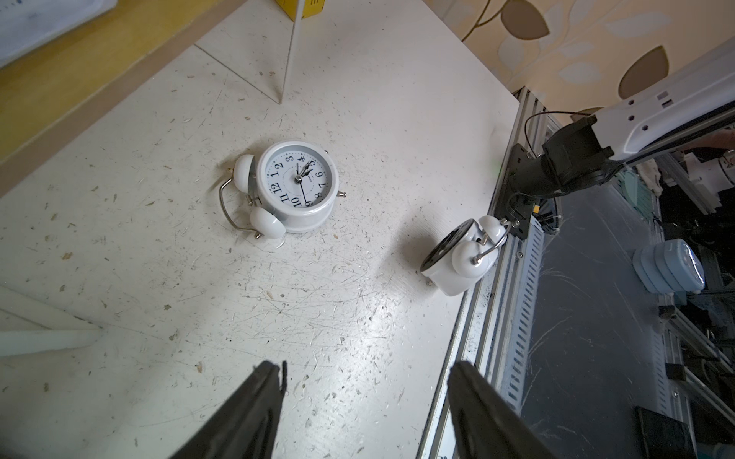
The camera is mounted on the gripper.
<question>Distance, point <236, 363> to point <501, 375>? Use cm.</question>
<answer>It comes to 32 centimetres.</answer>
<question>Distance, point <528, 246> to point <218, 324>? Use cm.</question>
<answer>It comes to 47 centimetres.</answer>
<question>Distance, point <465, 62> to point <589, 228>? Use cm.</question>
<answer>It comes to 43 centimetres.</answer>
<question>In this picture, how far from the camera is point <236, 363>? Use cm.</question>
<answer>22 centimetres from the camera.</answer>
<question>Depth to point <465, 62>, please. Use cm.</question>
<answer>Roughly 54 centimetres.</answer>
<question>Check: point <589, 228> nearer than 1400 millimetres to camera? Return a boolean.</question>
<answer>True</answer>
